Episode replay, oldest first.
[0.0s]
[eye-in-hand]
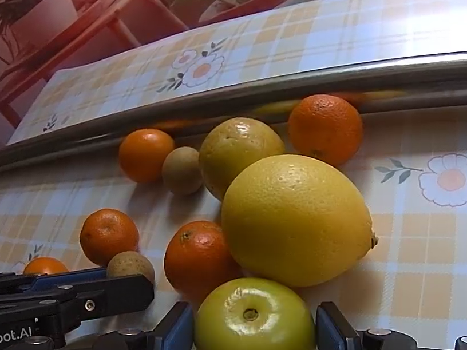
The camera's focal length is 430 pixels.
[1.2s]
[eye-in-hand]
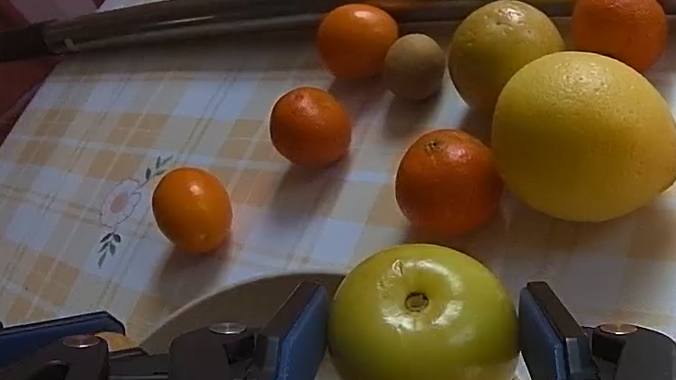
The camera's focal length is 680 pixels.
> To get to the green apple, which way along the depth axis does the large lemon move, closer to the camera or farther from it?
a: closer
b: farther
a
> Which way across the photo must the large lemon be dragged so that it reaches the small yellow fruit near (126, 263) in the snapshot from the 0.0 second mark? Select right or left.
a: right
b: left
b
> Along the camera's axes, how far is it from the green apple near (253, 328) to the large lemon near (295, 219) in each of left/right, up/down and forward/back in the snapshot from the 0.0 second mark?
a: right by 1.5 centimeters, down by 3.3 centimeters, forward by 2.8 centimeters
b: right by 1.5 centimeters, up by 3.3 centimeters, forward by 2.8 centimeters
b
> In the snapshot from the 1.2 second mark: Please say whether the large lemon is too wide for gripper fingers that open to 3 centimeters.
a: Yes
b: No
a
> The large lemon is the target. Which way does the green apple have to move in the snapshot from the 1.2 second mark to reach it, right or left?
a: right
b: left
a
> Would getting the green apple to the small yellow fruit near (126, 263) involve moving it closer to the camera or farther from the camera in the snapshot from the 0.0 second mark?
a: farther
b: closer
a
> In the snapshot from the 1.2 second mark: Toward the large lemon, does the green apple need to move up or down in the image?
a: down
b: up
b
